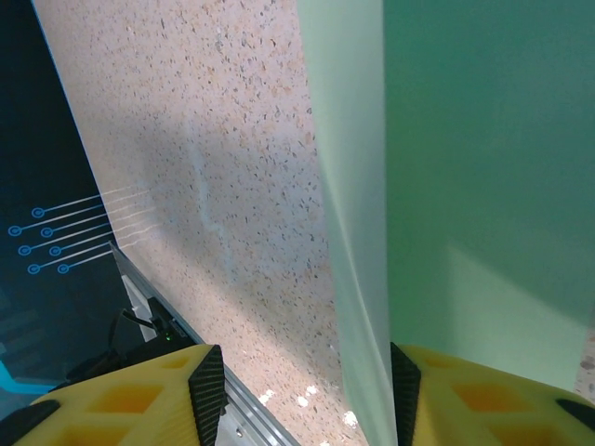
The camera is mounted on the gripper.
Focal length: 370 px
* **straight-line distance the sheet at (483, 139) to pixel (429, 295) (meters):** 0.058
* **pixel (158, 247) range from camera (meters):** 0.409
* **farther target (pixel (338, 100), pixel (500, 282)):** pixel (338, 100)
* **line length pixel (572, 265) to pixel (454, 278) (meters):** 0.034
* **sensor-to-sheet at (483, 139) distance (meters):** 0.095
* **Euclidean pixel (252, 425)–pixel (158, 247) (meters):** 0.213
